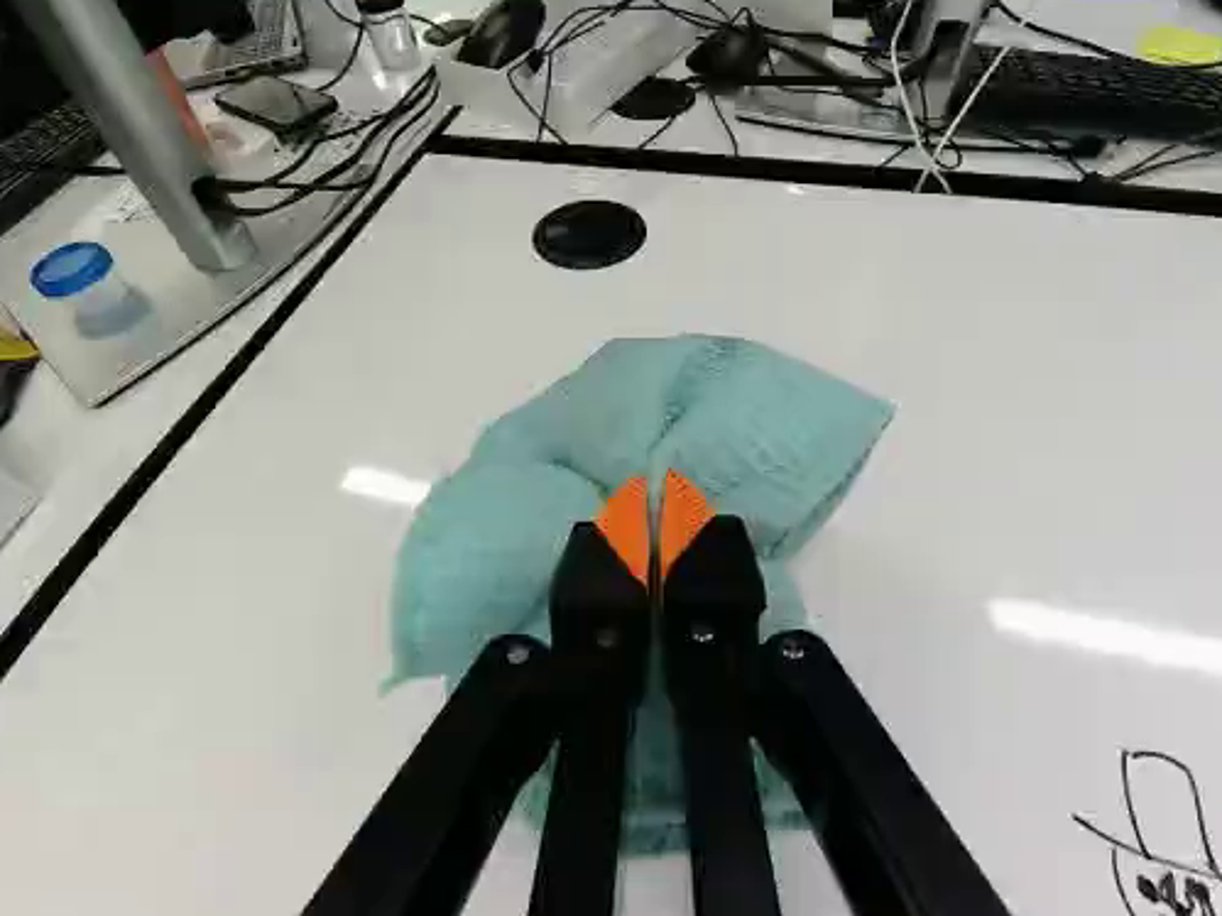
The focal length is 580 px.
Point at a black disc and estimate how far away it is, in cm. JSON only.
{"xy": [591, 233], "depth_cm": 44.8}
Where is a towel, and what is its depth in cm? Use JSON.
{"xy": [770, 434], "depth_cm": 21.2}
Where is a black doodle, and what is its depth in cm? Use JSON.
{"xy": [1179, 904], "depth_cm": 19.9}
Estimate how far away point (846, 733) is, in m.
0.105
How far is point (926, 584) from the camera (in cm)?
27.5
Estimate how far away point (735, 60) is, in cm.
56.5
